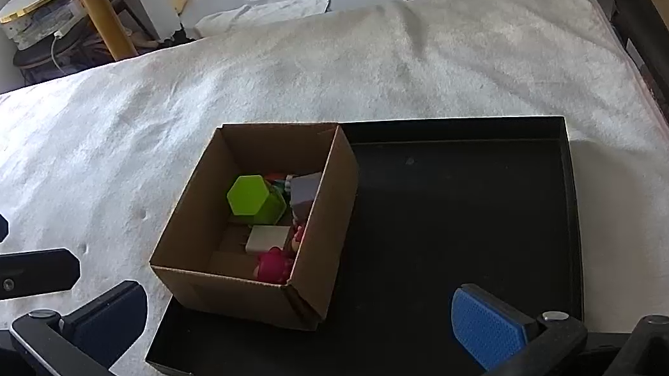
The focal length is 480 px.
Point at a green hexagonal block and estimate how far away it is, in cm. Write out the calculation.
Position in the image: (250, 196)
Edge pixels: (227, 201), (285, 198)
Apparent size = sqrt((285 - 227)^2 + (201 - 198)^2) = 58 px
Physical size: about 6.2 cm
Depth = focal length * physical size / apparent size = 480 * 6.2 / 58 = 51.3 cm
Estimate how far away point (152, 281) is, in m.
0.54
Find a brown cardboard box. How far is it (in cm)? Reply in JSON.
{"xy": [317, 236], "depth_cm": 42.1}
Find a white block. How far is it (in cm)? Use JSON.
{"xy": [269, 240], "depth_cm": 50.4}
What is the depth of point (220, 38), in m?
0.98
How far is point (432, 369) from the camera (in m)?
0.37
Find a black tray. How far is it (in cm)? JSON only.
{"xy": [464, 236], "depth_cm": 45.8}
